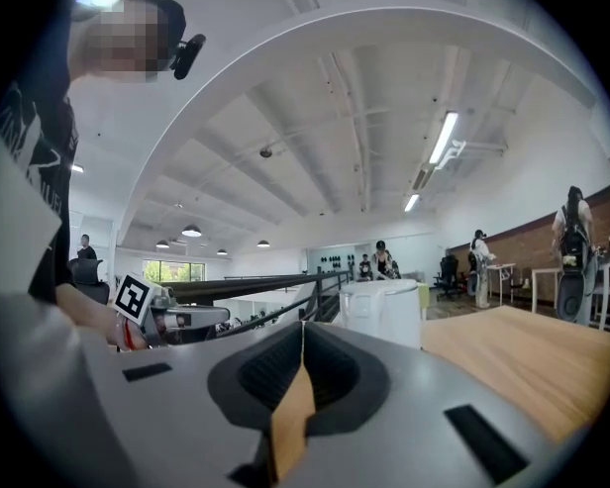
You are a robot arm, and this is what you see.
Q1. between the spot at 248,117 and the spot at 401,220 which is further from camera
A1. The spot at 401,220.

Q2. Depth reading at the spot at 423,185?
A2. Approximately 3.02 m.

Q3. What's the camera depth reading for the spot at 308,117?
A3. The depth is 2.34 m.

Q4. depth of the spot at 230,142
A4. Close to 2.81 m.

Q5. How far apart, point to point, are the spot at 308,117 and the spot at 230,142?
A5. It's about 1.81 m.

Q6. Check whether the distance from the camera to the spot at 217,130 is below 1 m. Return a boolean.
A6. False

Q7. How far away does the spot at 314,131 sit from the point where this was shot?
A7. That's 2.64 m.

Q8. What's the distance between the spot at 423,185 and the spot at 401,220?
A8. That's roughly 2.80 m.

